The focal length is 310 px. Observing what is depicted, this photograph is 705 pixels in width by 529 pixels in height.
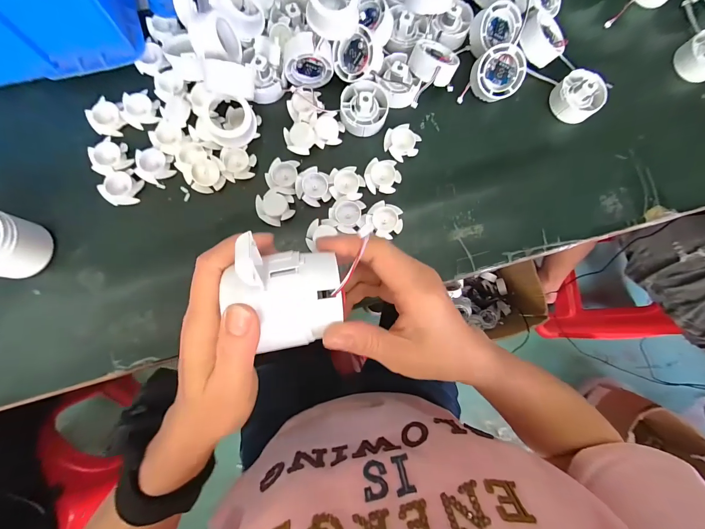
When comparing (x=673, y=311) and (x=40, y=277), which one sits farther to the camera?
(x=673, y=311)

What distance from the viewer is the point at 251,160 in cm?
34.6

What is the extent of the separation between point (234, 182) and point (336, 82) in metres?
0.169

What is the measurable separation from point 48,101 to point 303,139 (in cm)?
28.6

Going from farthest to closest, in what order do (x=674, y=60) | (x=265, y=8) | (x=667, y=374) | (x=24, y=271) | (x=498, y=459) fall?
(x=667, y=374) > (x=674, y=60) > (x=265, y=8) > (x=24, y=271) > (x=498, y=459)

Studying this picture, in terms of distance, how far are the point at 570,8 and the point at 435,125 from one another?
0.904 ft

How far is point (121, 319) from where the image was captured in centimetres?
32.2

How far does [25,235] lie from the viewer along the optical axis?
295mm

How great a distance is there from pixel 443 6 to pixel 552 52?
13.9cm

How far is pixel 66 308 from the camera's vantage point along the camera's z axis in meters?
0.319

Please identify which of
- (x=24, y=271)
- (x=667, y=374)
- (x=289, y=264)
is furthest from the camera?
(x=667, y=374)

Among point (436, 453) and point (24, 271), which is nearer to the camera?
point (436, 453)

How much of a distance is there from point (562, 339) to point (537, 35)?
959 millimetres

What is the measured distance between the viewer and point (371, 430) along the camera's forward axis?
0.278m

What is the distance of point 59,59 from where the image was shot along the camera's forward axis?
1.091 feet

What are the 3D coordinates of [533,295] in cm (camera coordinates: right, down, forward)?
(50.0, 8.7, 85.8)

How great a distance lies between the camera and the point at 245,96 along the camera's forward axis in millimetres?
322

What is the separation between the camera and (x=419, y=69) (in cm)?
35.0

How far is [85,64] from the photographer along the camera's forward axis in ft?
1.108

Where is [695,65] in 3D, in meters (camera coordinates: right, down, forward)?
(0.420, -0.244, 0.380)

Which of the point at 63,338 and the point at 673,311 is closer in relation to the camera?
the point at 63,338

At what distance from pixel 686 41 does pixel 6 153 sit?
81.5cm

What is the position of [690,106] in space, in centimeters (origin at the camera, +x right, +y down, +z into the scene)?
(42.3, -19.8, 38.8)
